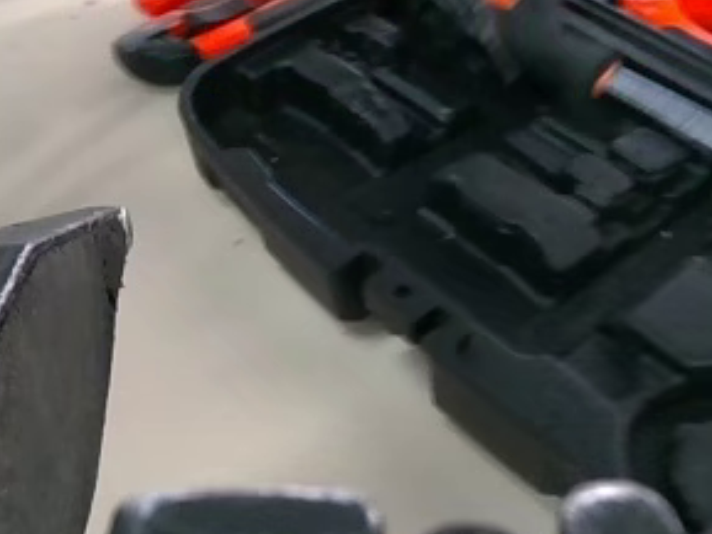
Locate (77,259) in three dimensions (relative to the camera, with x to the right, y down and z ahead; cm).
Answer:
(-2.5, -0.1, 8.8)

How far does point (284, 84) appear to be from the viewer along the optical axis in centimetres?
29.1

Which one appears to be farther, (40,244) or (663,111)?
(663,111)

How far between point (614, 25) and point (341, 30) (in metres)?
0.08

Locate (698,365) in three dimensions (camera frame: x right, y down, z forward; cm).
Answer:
(6.9, 2.0, 19.6)

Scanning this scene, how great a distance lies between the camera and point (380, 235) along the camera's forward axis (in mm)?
249

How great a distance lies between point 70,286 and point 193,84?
21.3cm

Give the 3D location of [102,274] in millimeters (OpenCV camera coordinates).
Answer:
(-25, 1, 96)

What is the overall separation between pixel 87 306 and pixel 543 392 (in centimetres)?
13.2

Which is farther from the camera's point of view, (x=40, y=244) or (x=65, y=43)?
(x=65, y=43)

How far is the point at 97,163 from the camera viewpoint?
323mm

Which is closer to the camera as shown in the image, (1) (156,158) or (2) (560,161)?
(2) (560,161)

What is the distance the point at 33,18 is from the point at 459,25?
0.633 feet

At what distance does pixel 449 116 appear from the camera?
0.872 feet

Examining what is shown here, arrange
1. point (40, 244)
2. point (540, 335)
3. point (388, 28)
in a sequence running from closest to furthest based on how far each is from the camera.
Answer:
point (40, 244)
point (540, 335)
point (388, 28)

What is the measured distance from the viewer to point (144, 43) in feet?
1.13

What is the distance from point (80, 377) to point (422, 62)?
0.22 meters

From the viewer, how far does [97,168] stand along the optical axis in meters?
0.32

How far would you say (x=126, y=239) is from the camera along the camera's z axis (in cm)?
10.8

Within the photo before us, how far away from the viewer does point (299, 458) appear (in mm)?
243

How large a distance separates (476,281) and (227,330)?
79mm

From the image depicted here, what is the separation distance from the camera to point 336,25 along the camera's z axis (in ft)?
1.00

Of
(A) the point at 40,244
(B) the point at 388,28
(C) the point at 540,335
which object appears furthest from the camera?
(B) the point at 388,28
